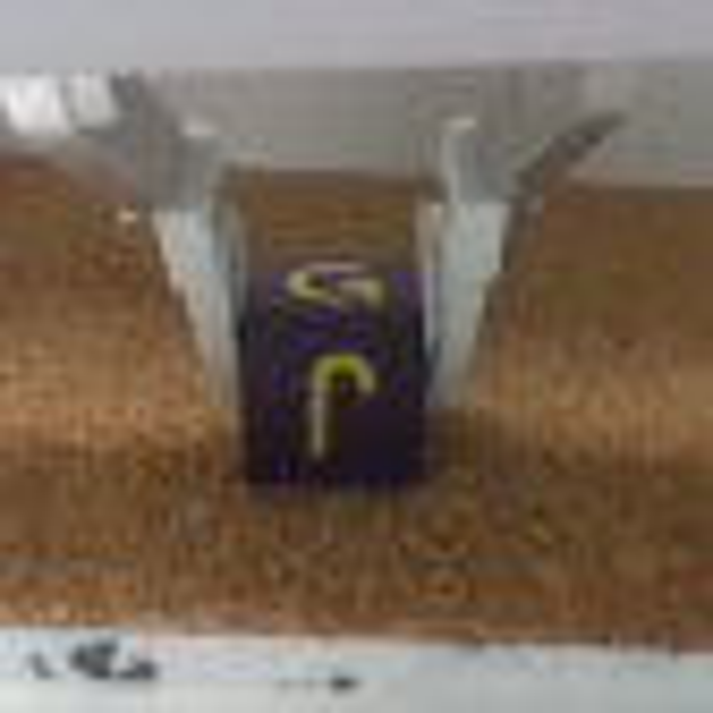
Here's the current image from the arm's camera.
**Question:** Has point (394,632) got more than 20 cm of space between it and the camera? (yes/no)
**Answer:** no

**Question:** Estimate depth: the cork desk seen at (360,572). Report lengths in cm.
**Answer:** 14.3

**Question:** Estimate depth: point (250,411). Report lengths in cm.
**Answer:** 16.9

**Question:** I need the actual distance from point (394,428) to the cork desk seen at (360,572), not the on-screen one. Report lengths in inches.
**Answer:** 1.4

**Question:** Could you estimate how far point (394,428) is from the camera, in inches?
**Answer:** 6.8

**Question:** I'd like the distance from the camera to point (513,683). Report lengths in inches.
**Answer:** 5.2

